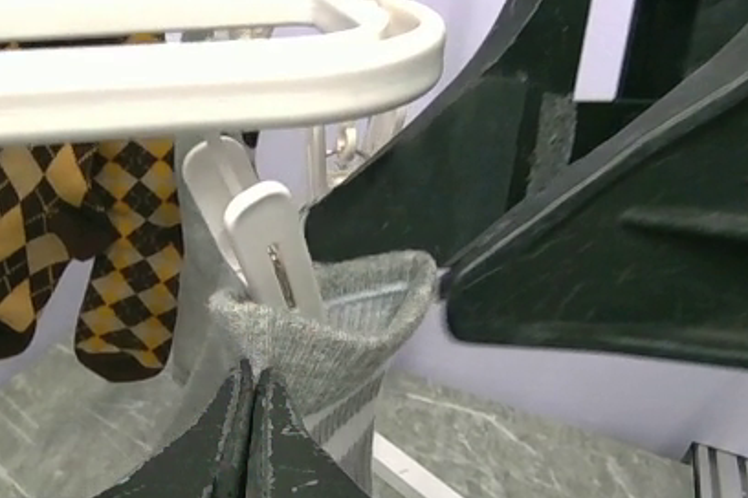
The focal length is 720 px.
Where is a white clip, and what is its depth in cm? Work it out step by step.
Pixel: (250, 215)
Endpoints: (211, 140), (304, 314)
Size in pixels = sqrt((304 - 211)**2 + (314 - 140)**2) = 197 px
True size ~ 4.0 cm
Distance = focal length * true size / size in pixels = 720 * 4.0 / 197 = 14.6 cm
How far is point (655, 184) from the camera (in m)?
0.119
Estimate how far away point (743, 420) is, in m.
0.761
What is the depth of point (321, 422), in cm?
15.8
